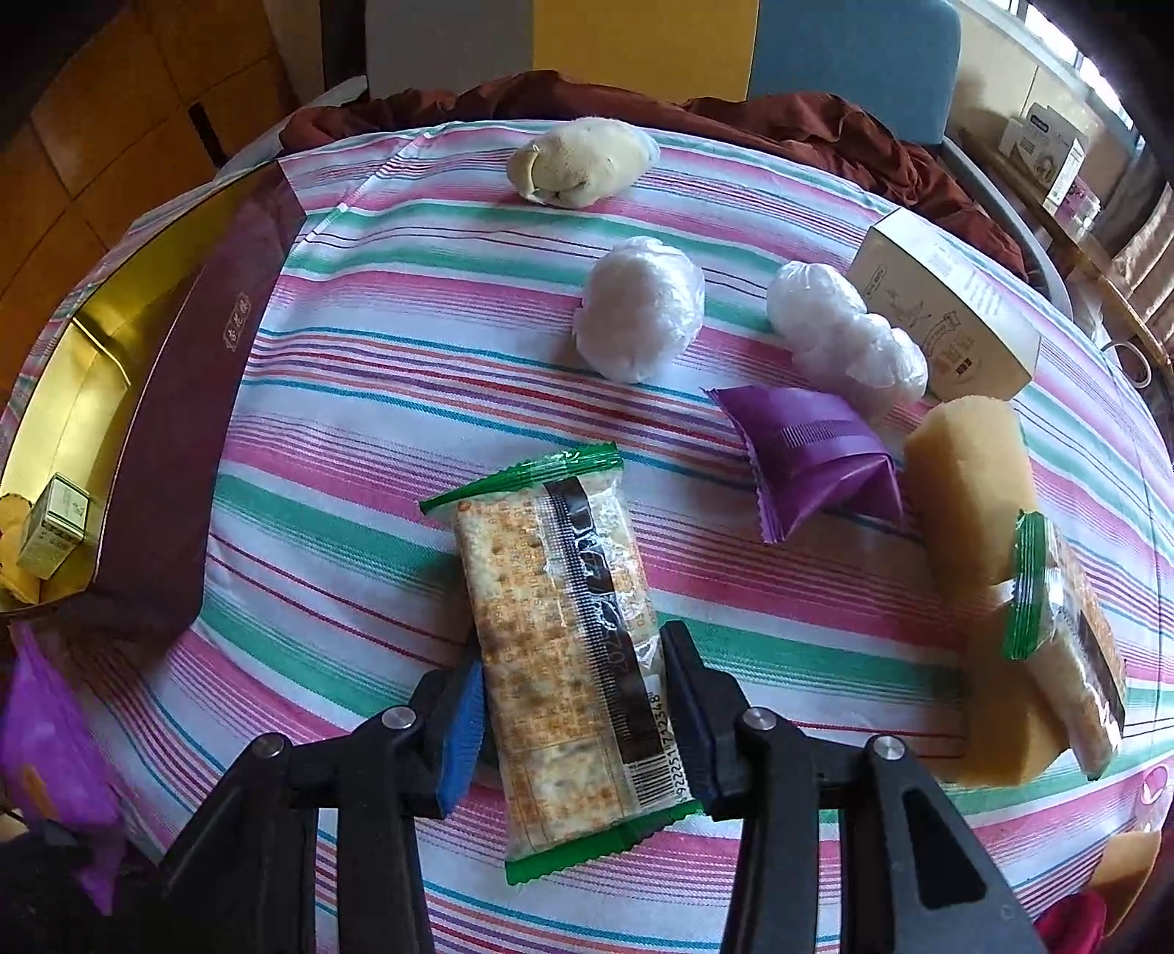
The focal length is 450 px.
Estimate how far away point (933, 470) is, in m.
0.122
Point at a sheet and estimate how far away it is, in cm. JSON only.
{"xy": [411, 381], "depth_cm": 15.7}
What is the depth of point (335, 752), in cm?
6.5
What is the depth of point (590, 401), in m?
0.153
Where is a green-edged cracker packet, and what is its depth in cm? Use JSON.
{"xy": [543, 573], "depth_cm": 10.6}
